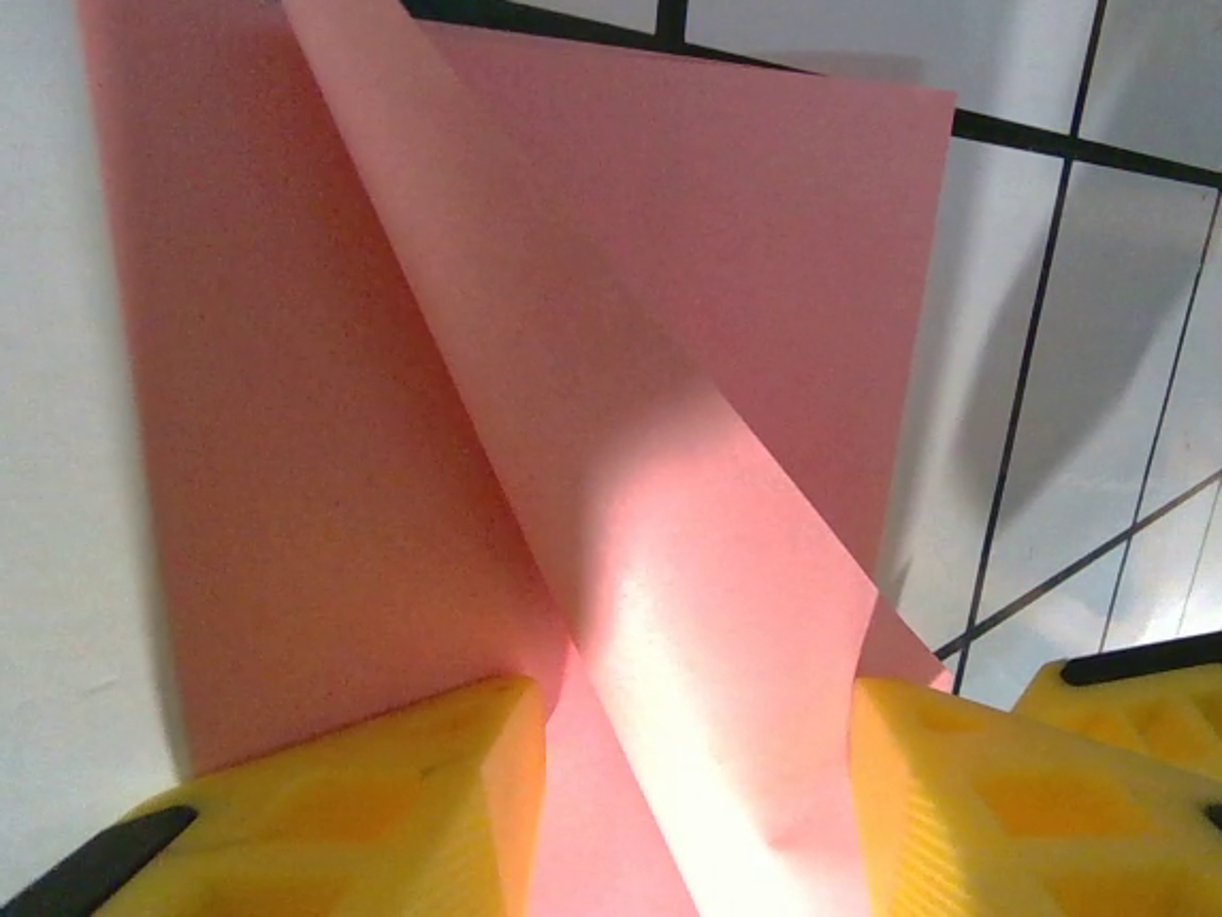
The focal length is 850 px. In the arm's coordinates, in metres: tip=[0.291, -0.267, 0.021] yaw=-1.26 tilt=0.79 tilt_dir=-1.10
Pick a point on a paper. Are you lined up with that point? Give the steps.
Paper: at (647, 246)
Where the gripper would land, going straight down: (691, 717)
Error right in the image ≈ 0.005 m, ignoring height (the point only appears left of the landing spot because of the viewpoint)
Error up in the image ≈ 0.050 m
Image right, in the arm's axes = (cos(yaw), sin(yaw)) = (cos(-1.26), sin(-1.26)) = (0.306, -0.952)
Image up, in the arm's axes = (-sin(yaw), cos(yaw)) = (0.952, 0.306)
Move = error right × image right + error up × image up = 0.005 × (0.306, -0.952) + 0.050 × (0.952, 0.306) = (0.049, 0.011) m
Goal = tip + move = (0.291, -0.267) + (0.049, 0.011) = (0.340, -0.256) m
Length of the move = √(0.049² + 0.011²) = 0.050 m
Lined up (within 0.02 m)? 0.050 ≥ 0.02, so no
